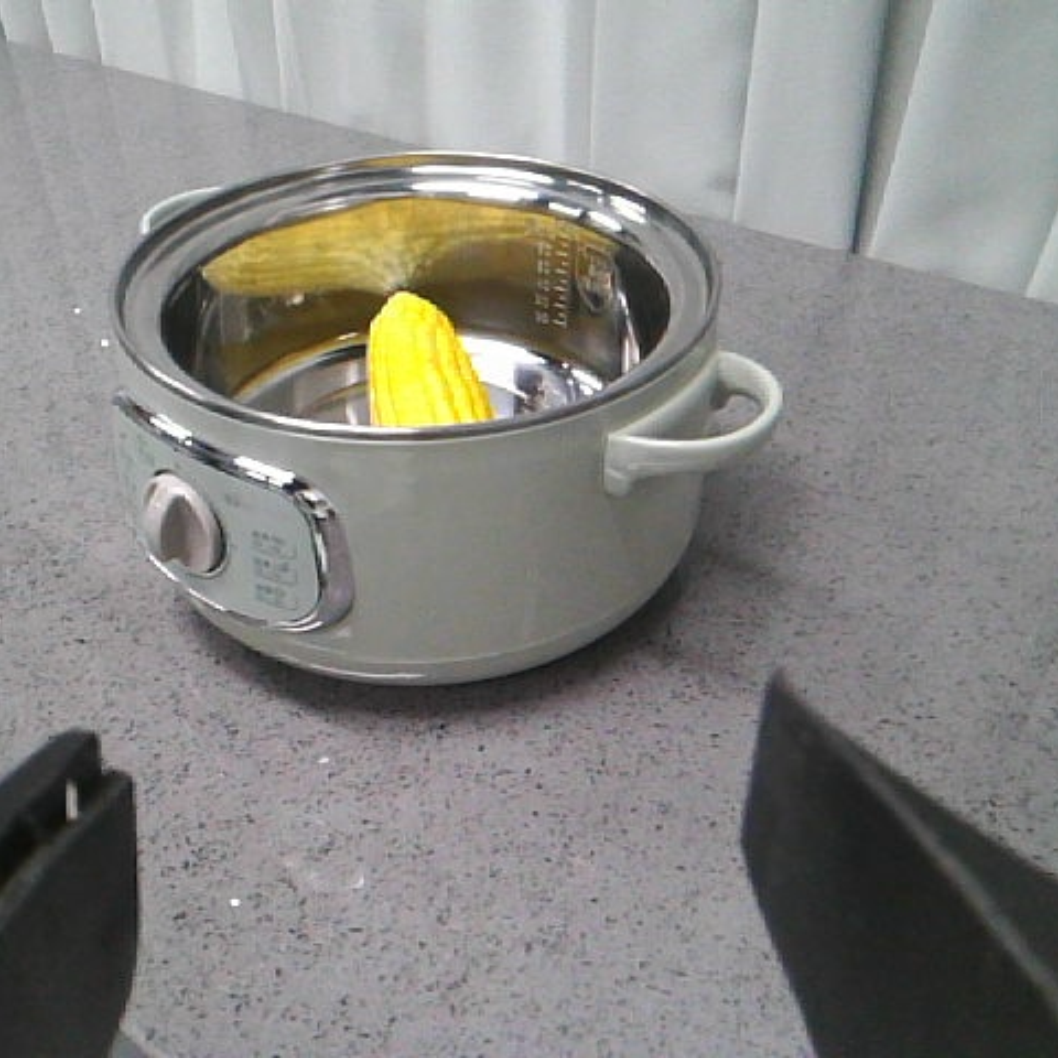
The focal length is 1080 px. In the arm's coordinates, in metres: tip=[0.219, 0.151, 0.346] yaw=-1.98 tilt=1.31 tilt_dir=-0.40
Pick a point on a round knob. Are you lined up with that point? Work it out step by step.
Round knob: pixel (181, 527)
Spot straight below the gripper: below the picture
Error right in the picture ≈ -0.094 m
Error up in the picture ≈ 0.237 m
Picture right, in the arm's axes = (cos(yaw), sin(yaw)) = (cos(-1.98), sin(-1.98)) = (-0.398, -0.917)
Picture up, in the arm's axes = (-sin(yaw), cos(yaw)) = (0.917, -0.398)
Move = error right × picture right + error up × picture up = -0.094 × (-0.398, -0.917) + 0.237 × (0.917, -0.398) = (0.255, -0.008) m
Target = tip + move = (0.219, 0.151) + (0.255, -0.008) = (0.474, 0.143) m
Length of the move = √(0.255² + (-0.008)²) = 0.255 m
Lined up (within 0.02 m)? 0.255 ≥ 0.02, so no
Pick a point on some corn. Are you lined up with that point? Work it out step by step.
Corn: pixel (426, 384)
Spot straight below the gripper: below the picture
Error right in the picture ≈ -0.004 m
Error up in the picture ≈ 0.309 m
Picture right, in the arm's axes = (cos(yaw), sin(yaw)) = (cos(-1.98), sin(-1.98)) = (-0.398, -0.917)
Picture up, in the arm's axes = (-sin(yaw), cos(yaw)) = (0.917, -0.398)
Move = error right × picture right + error up × picture up = -0.004 × (-0.398, -0.917) + 0.309 × (0.917, -0.398) = (0.285, -0.119) m
Target = tip + move = (0.219, 0.151) + (0.285, -0.119) = (0.504, 0.032) m
Length of the move = √(0.285² + (-0.119)²) = 0.309 m
Lined up (within 0.02 m)? 0.309 ≥ 0.02, so no
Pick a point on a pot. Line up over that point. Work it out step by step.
Pot: pixel (358, 549)
Spot straight below the gripper: below the picture
Error right in the picture ≈ -0.028 m
Error up in the picture ≈ 0.213 m
Picture right, in the arm's axes = (cos(yaw), sin(yaw)) = (cos(-1.98), sin(-1.98)) = (-0.398, -0.917)
Picture up, in the arm's axes = (-sin(yaw), cos(yaw)) = (0.917, -0.398)
Move = error right × picture right + error up × picture up = -0.028 × (-0.398, -0.917) + 0.213 × (0.917, -0.398) = (0.206, -0.059) m
Target = tip + move = (0.219, 0.151) + (0.206, -0.059) = (0.425, 0.092) m
Length of the move = √(0.206² + (-0.059)²) = 0.214 m
Lined up to begin with (within 0.02 m)? 0.214 ≥ 0.02, so no
